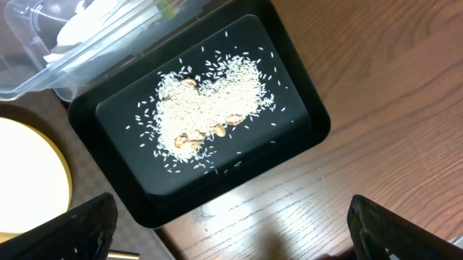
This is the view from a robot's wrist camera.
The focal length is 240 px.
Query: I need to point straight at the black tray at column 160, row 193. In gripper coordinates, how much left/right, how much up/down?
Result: Left by 99 mm, down by 150 mm
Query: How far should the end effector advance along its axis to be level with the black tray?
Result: 190 mm
